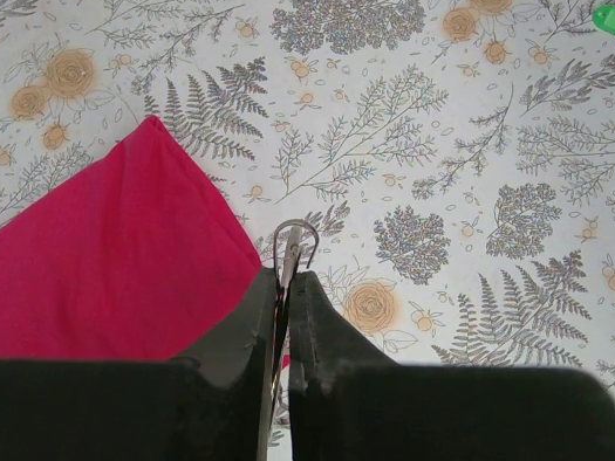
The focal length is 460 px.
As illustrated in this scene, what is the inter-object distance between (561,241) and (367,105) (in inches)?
7.45

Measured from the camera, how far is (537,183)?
37.1 centimetres

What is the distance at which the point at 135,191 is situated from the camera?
337mm

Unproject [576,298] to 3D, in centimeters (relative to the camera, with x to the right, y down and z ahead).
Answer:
(21.0, 5.3, 35.9)

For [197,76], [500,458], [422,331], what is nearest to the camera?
[500,458]

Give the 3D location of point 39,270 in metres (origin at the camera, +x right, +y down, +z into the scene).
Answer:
(-0.200, 0.030, 0.330)

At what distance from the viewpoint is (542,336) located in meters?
0.354

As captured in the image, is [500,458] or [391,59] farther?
[391,59]

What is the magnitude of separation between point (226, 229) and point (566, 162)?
280 mm

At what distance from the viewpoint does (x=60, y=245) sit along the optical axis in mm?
336

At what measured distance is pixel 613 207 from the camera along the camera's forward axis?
1.213 ft

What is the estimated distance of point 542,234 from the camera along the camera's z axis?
0.365m

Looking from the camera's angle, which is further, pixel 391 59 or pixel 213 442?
pixel 391 59

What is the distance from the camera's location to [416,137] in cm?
37.3

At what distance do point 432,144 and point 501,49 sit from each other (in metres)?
0.105

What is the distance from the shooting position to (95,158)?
0.363 metres

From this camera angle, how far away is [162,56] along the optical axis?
14.81 inches

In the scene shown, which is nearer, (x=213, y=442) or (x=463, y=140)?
(x=213, y=442)

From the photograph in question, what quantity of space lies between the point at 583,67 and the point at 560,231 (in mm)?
144

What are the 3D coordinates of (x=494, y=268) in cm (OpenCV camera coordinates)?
(14.6, 3.0, 36.0)

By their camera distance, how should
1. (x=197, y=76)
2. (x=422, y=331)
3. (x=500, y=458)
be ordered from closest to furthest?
(x=500, y=458)
(x=422, y=331)
(x=197, y=76)

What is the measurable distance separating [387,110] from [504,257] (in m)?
0.150

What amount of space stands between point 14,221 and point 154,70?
0.164m
